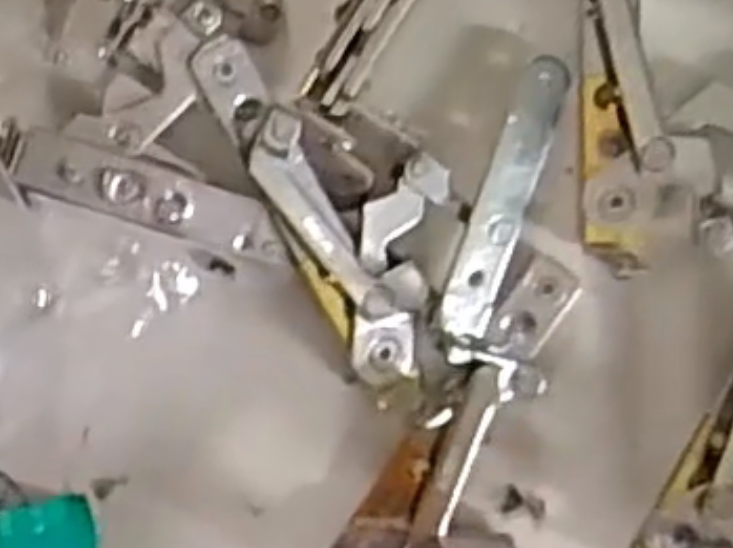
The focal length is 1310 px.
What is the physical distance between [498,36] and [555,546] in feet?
0.605

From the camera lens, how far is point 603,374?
0.485 metres

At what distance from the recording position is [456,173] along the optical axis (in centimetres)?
46.2

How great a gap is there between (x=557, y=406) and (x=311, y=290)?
100 mm

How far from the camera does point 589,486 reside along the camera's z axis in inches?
19.23

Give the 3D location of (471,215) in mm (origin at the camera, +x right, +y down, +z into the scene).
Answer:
(36, -21, 460)

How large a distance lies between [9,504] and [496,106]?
22.6cm

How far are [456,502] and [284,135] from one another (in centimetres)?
14.7

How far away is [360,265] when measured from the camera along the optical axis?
1.492 ft

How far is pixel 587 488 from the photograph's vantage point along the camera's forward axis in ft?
1.604

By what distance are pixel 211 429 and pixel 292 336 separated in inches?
1.82

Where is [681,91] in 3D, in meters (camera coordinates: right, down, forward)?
(0.108, -0.064, 0.465)

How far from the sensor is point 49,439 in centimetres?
47.8

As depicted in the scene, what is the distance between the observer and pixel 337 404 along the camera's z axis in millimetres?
475

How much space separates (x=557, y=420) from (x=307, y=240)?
0.117m

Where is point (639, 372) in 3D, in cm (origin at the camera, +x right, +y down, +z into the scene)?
(9.6, 3.4, 48.4)

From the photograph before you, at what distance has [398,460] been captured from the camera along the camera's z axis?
478 millimetres

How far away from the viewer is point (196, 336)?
47.2 cm
